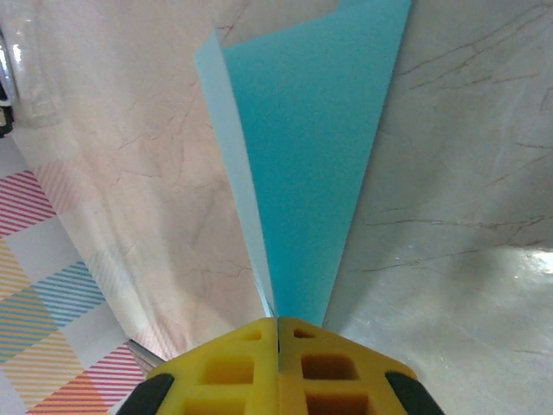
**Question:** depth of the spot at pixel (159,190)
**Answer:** Approximately 22 cm

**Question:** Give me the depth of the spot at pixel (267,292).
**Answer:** Approximately 18 cm

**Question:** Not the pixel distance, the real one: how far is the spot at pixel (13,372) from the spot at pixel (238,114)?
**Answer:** Approximately 63 cm

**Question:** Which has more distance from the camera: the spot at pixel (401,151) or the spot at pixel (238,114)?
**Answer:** The spot at pixel (238,114)

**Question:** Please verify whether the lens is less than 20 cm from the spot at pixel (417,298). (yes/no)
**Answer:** Yes

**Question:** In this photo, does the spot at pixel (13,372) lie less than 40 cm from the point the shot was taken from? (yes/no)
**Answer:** No

